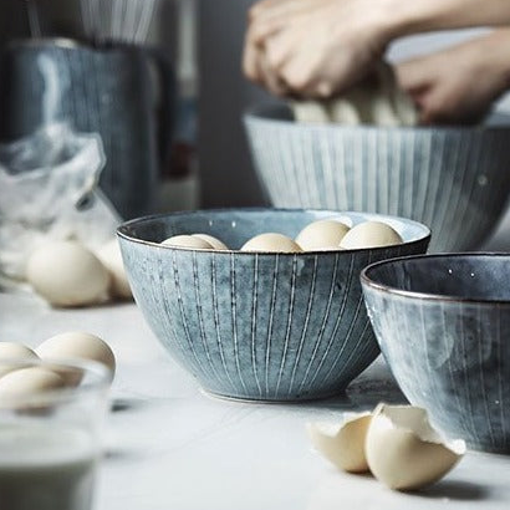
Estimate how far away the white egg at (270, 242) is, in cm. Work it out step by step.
Opposite edges: (240, 249), (300, 250)
True span ≈ 3.3 cm
Span in the image = √((300 - 240)² + (250 - 249)²) = 60 px
Focal length ≈ 1930 px
Depth = focal length × true span / span in the image = 1930 × 3.3 / 60 = 106.2 cm
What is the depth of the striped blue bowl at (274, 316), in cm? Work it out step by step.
Opposite edges: (117, 238), (430, 238)
True span ≈ 16.8 cm
Span in the image = 430 - 117 = 313 px
Depth = focal length × true span / span in the image = 1930 × 16.8 / 313 = 103.6 cm
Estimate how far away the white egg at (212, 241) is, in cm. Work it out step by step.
Opposite edges: (190, 235), (229, 250)
True span ≈ 2.3 cm
Span in the image = √((229 - 190)² + (250 - 235)²) = 42 px
Depth = focal length × true span / span in the image = 1930 × 2.3 / 42 = 105.7 cm
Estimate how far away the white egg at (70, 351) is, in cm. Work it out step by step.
Opposite edges: (36, 347), (115, 374)
True span ≈ 4.6 cm
Span in the image = √((115 - 36)² + (374 - 347)²) = 83 px
Depth = focal length × true span / span in the image = 1930 × 4.6 / 83 = 107.0 cm
